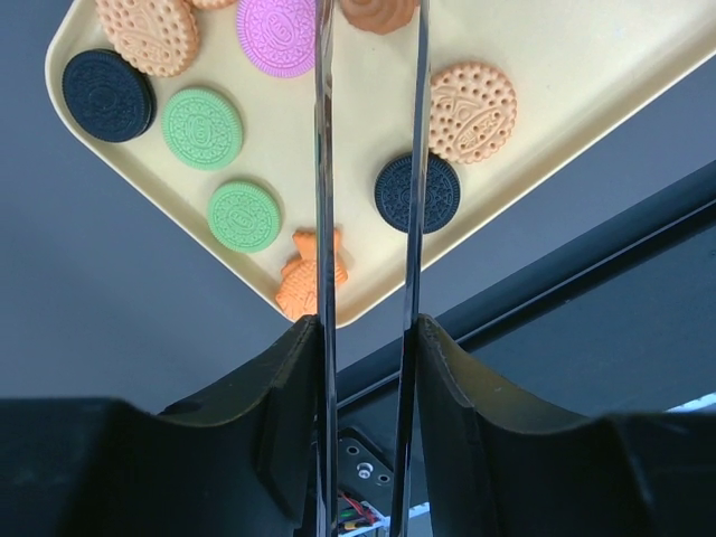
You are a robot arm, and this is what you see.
In the direction the gripper is pointing, how far off is the orange fish-shaped cookie seen at x=297, y=299, in meters? Roughly is fine. Return JSON.

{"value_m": 0.08}

Looking at the image, how far left or right of the fingertips is the brown round cookie seen at x=473, y=100, in meters? Roughly is fine. Return JSON. Use signs: + is right.

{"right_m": 0.05}

Is the orange fish-shaped cookie seen at x=297, y=299 sitting left or right of the fingertips? Return JSON.

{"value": "left"}

if the hand moves 0.05 meters straight ahead, does it still fall short of the brown round cookie seen at x=473, y=100
Return JSON.

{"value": true}

